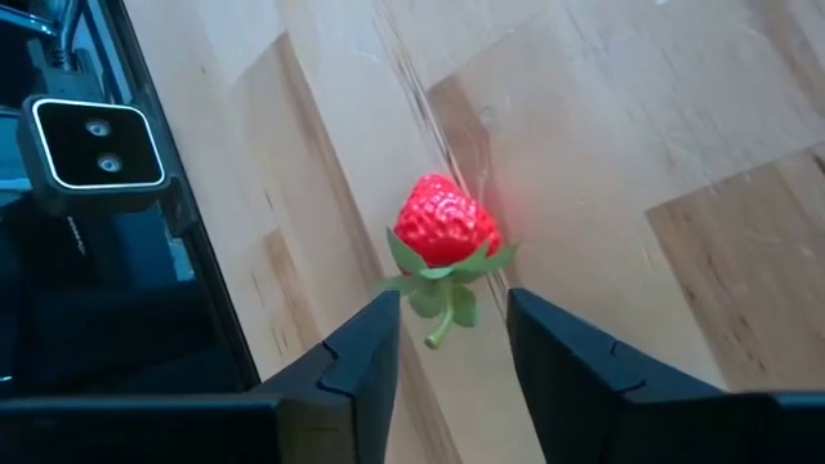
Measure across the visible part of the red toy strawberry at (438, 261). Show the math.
Real size ≈ 3.0 cm
Endpoints: (387, 231), (471, 281)
Size in pixels = √((471 − 387)² + (281 − 231)²) = 98 px
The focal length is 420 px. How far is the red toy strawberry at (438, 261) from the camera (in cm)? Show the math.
Distance = focal length × real size ÷ size in pixels = 420 × 3.0 ÷ 98 = 12.9 cm
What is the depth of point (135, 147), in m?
0.193
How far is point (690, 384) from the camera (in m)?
0.060
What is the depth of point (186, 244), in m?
0.214
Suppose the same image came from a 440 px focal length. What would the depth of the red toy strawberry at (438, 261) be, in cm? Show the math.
Distance = focal length × real size ÷ size in pixels = 440 × 3.0 ÷ 98 = 13.5 cm
